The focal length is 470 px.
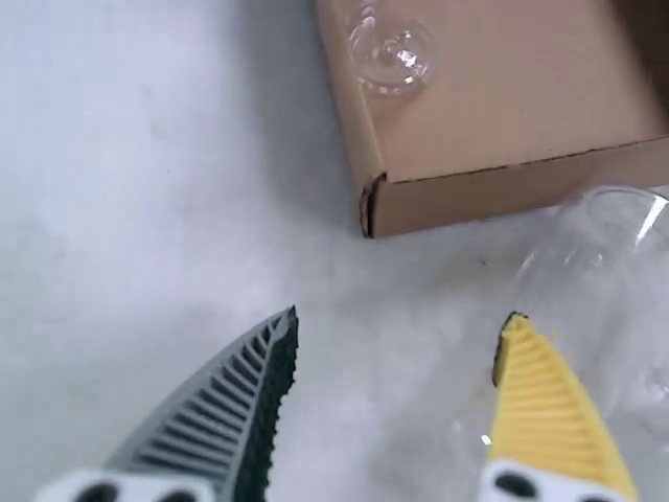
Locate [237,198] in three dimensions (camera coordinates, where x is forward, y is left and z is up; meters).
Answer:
(0.192, 0.040, 0.022)

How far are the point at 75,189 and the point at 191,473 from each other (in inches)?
6.17

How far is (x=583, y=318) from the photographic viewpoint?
170 millimetres

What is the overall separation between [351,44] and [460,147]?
0.064 metres

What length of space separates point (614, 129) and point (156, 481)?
19.7cm

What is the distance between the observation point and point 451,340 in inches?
6.77

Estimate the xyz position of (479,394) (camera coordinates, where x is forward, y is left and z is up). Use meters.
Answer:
(0.166, -0.050, -0.050)

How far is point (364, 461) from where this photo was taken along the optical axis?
0.159 metres

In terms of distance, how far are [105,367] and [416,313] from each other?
0.115 meters

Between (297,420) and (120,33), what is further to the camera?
(120,33)

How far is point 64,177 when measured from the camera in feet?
0.647

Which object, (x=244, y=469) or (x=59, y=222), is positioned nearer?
(x=244, y=469)

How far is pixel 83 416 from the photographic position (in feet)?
0.539

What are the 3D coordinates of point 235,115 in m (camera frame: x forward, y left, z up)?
(0.203, 0.043, 0.059)

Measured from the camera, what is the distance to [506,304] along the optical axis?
6.89 inches

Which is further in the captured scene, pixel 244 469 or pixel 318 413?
pixel 318 413

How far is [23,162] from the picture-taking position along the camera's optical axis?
0.646 feet

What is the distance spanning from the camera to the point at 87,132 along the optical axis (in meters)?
0.205

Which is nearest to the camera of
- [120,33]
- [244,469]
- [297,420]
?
[244,469]

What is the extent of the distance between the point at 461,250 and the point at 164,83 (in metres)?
0.148

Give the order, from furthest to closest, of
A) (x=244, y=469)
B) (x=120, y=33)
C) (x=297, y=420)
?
(x=120, y=33)
(x=297, y=420)
(x=244, y=469)

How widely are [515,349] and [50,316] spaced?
0.163m

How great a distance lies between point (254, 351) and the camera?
0.114 meters
